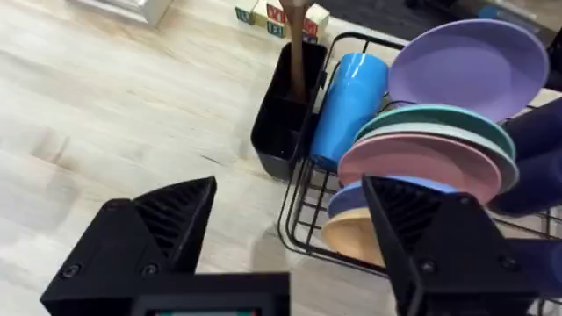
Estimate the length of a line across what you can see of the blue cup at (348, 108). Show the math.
Actual size ≈ 15.9 cm
Opposite edges: (325, 167), (371, 55)
Apparent size = √((371 − 325)² + (167 − 55)²) = 121 px
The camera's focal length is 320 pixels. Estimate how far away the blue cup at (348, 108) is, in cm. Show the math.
Distance = focal length × actual size / apparent size = 320 × 15.9 / 121 = 42.0 cm
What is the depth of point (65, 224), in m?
0.444
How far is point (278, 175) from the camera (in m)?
0.431
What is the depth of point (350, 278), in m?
0.426
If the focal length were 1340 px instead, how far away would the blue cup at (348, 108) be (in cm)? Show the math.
Distance = focal length × actual size / apparent size = 1340 × 15.9 / 121 = 176.1 cm
